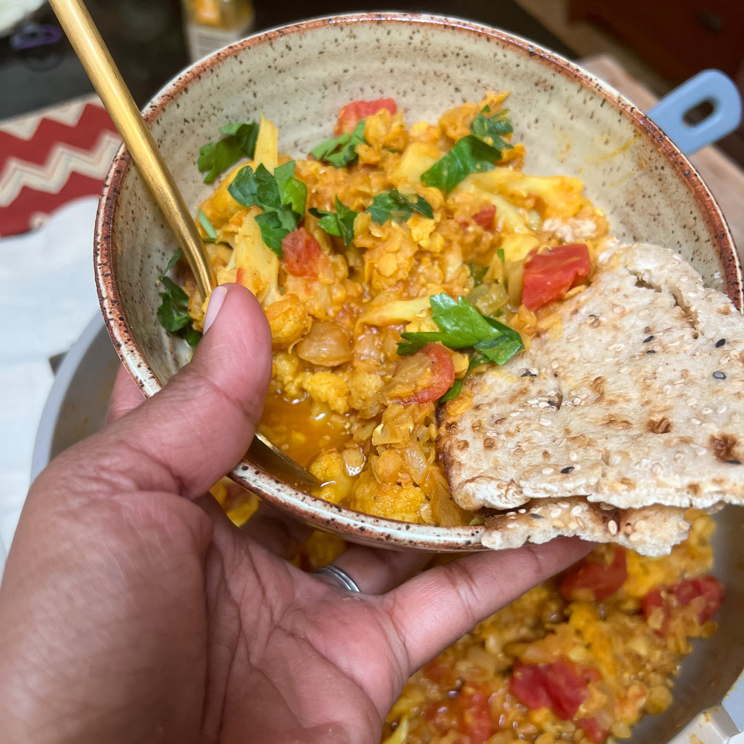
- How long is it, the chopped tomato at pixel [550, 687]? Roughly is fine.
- About 1 inch.
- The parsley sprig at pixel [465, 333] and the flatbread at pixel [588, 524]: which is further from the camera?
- The parsley sprig.
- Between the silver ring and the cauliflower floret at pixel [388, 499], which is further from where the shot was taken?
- The silver ring.
